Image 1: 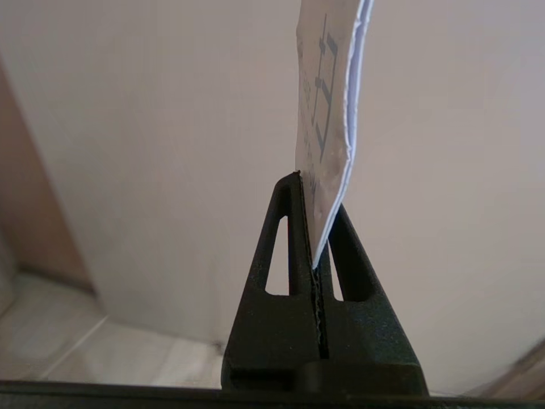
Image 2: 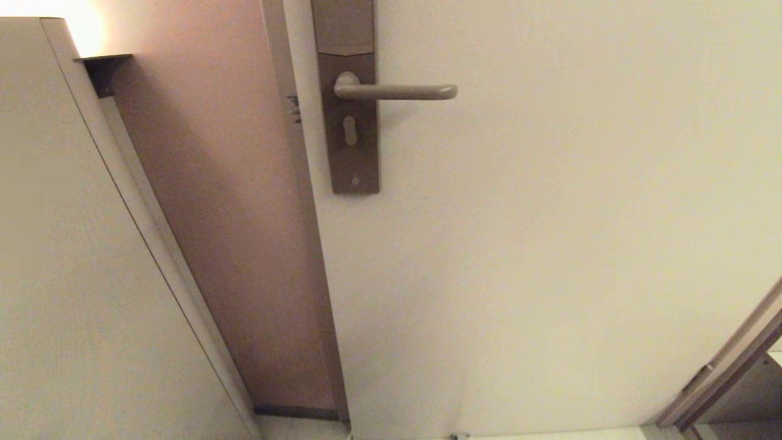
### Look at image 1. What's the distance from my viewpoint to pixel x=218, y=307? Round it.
79 centimeters

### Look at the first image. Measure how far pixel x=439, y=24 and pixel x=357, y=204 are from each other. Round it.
25 centimeters

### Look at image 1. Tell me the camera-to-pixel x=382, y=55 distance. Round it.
39 centimeters

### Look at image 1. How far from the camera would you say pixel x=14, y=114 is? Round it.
65 centimeters

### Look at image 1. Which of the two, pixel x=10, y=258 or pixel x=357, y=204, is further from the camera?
pixel x=10, y=258

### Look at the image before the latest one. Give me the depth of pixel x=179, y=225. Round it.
64 centimeters

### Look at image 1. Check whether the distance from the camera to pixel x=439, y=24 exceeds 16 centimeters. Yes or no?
yes

